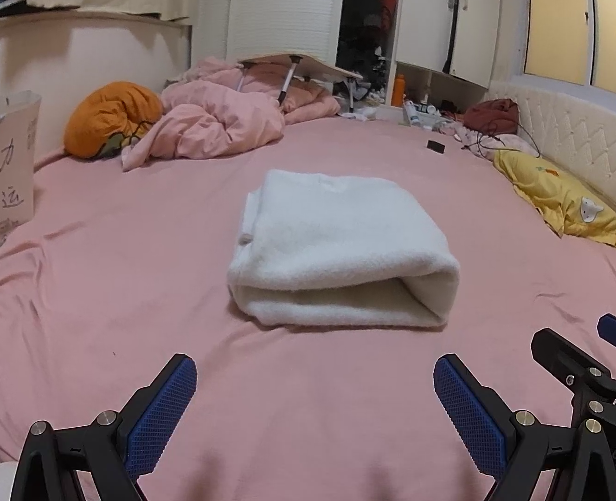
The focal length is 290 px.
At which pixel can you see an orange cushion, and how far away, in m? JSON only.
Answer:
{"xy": [111, 116], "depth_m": 0.611}

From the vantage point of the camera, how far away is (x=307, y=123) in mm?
1123

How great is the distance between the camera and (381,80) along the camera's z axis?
4.927 ft

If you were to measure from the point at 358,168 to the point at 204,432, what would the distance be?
619 mm

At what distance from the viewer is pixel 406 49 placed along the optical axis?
4.263ft

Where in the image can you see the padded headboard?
(593, 154)

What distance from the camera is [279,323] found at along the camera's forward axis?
0.25 m

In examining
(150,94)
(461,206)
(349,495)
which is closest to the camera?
(349,495)

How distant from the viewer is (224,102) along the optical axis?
69.5 centimetres

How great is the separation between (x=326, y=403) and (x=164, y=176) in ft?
1.83

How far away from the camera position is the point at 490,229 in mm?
466

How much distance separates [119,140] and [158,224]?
50.7 centimetres

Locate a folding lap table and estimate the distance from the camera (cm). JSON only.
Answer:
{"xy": [295, 63], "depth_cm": 96.4}

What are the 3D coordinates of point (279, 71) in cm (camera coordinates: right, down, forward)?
(-12.8, -80.3, 109.7)

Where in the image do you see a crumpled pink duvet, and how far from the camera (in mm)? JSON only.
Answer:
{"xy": [221, 121], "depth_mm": 687}

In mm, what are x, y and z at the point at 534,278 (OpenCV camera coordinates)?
(358, 36, 347)

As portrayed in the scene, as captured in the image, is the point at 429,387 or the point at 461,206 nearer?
the point at 429,387

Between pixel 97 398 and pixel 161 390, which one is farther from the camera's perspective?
pixel 97 398

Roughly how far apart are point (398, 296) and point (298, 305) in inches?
3.87

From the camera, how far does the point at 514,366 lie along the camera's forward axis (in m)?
0.22

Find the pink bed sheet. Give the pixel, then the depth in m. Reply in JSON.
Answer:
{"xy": [314, 423], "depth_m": 0.176}

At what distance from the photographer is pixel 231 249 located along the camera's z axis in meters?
0.34

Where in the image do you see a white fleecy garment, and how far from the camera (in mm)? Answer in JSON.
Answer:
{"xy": [338, 247], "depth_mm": 256}
